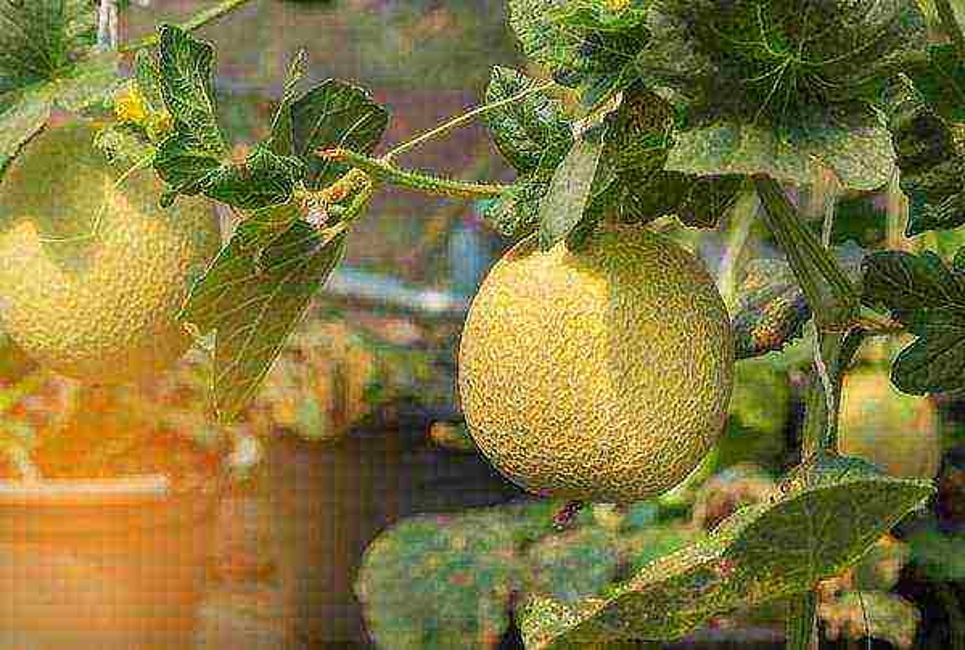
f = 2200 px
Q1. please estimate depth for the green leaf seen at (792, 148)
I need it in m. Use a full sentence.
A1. The green leaf seen at (792, 148) has a depth from the camera of 1.020 m.

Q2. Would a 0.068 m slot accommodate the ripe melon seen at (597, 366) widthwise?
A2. No

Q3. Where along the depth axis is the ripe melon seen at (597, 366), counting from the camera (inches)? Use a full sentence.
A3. From the viewpoint of this photo, the ripe melon seen at (597, 366) is 43.6 in away.

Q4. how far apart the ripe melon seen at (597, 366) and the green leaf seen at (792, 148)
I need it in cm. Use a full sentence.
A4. Going straight from the ripe melon seen at (597, 366) to the green leaf seen at (792, 148) covers 15.9 cm.

